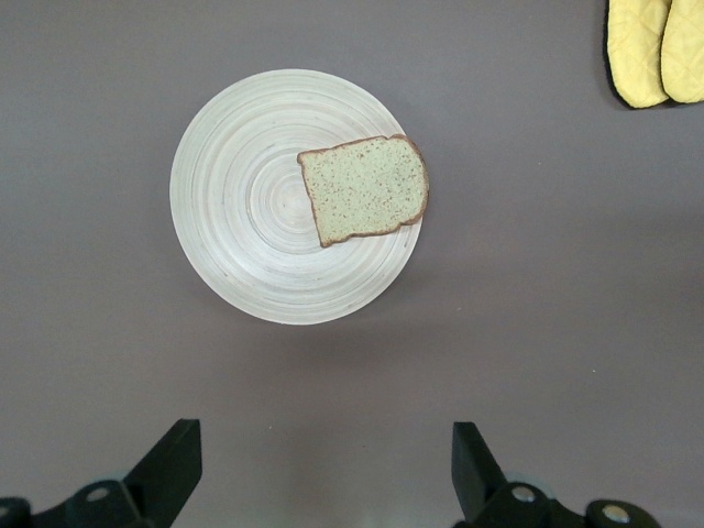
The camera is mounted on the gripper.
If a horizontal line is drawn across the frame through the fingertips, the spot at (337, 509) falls below it.
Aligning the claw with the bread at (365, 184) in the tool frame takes 2 cm to the right and 13 cm up.
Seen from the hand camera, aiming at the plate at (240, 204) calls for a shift up.
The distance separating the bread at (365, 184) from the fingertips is 37 cm.
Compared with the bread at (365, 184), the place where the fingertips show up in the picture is lower.
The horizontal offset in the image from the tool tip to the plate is 13 cm to the left.
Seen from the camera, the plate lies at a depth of 53 cm.
